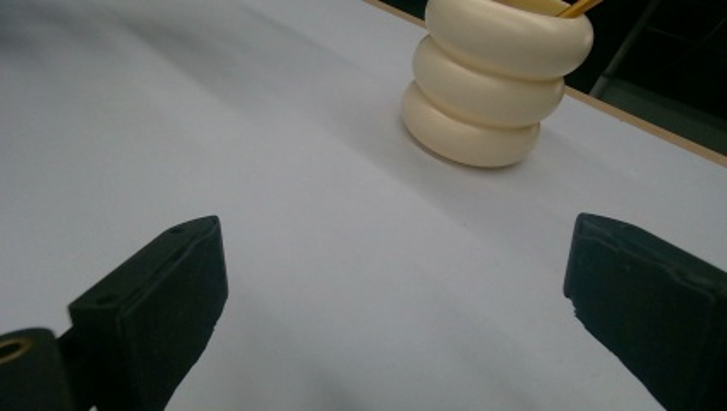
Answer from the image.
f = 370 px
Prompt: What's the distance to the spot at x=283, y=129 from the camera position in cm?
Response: Approx. 24.7cm.

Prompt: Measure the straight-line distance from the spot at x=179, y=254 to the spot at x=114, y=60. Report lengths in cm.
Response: Approx. 27.6cm.

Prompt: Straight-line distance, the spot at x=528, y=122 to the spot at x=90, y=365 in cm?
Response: Approx. 24.0cm.

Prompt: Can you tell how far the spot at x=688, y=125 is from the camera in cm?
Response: Approx. 138.9cm.

